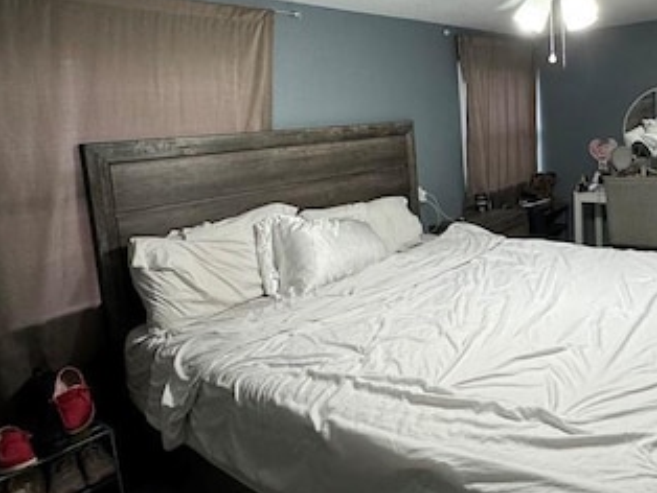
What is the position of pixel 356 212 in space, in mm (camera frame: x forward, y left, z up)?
(3153, -182, 208)

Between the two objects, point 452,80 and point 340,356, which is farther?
point 452,80

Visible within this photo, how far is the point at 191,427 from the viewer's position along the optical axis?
2.06 m

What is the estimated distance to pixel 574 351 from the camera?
175cm

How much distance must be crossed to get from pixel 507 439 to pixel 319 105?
2349 mm

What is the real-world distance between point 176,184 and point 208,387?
3.49 feet

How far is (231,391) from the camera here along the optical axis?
6.19ft

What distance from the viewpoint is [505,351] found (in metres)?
1.84

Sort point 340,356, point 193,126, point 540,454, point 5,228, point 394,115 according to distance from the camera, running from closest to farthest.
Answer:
1. point 540,454
2. point 340,356
3. point 5,228
4. point 193,126
5. point 394,115

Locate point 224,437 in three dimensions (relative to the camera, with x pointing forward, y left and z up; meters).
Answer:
(1.91, 0.30, -0.58)

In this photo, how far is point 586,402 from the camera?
1.46 meters

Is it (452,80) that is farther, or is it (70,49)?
(452,80)

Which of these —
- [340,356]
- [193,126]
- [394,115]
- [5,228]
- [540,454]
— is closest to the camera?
[540,454]

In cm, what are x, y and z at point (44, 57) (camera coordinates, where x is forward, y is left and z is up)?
(230, 107, 75)

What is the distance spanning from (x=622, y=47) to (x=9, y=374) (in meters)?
4.72

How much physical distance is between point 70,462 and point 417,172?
250 cm

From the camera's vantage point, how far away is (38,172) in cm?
234

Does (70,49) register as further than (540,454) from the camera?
Yes

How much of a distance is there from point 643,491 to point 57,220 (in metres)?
2.21

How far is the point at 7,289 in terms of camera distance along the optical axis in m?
2.32

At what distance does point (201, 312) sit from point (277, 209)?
2.21 feet

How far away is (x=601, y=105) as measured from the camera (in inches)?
181

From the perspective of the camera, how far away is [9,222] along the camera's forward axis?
2.30 m
